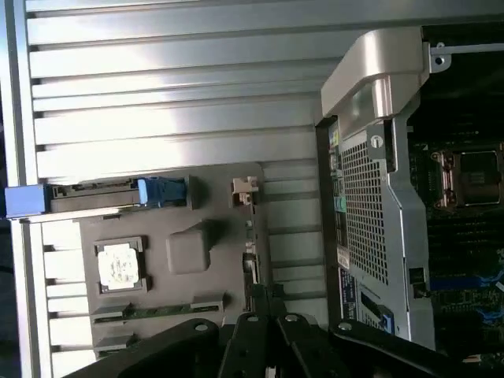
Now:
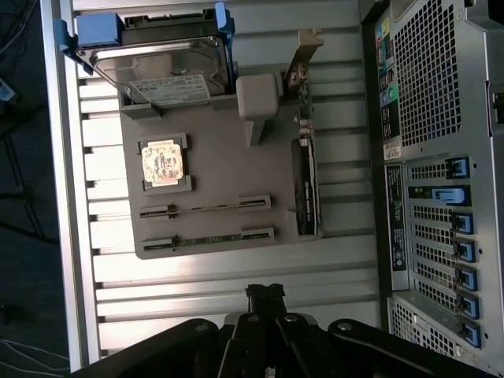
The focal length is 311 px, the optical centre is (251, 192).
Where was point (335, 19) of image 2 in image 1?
[292, 118]
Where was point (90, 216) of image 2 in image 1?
[49, 314]
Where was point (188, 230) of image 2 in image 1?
[146, 328]
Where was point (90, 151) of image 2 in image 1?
[51, 249]
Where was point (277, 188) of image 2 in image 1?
[232, 288]
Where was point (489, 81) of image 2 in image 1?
[405, 258]
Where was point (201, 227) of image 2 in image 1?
[158, 326]
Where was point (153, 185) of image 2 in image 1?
[110, 288]
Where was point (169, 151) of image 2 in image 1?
[125, 256]
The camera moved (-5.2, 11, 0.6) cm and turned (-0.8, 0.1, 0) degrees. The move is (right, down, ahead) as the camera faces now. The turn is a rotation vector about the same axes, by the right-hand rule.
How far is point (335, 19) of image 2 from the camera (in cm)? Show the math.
Match in image 1: (292, 118)
Lens distortion: small
Without the rotation = (292, 118) rotated by (0.8, -0.1, 0) degrees = (292, 113)
Disparity in y = 113 - 19 = 94 px
Pixels from centre = 113 - 192 = -79 px
Depth = (focal length · move down - pixels from centre · move ahead) / disparity = (311 · 11 - (-79) · 0.6) / 94 = (3421 - (-47.4)) / 94 = 3468.4 / 94 = 36.9 cm
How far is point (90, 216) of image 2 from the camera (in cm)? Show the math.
Match in image 1: (49, 314)
Lens distortion: small
Without the rotation = (49, 314) rotated by (0.8, -0.1, 0) degrees = (49, 309)
Disparity in y = 309 - 216 = 93 px
Pixels from centre = 309 - 192 = 117 px
Depth = (focal length · move down - pixels from centre · move ahead) / disparity = (311 · 11 - 117 · 0.6) / 93 = (3421 - 70.2) / 93 = 3350.8 / 93 = 36.0 cm
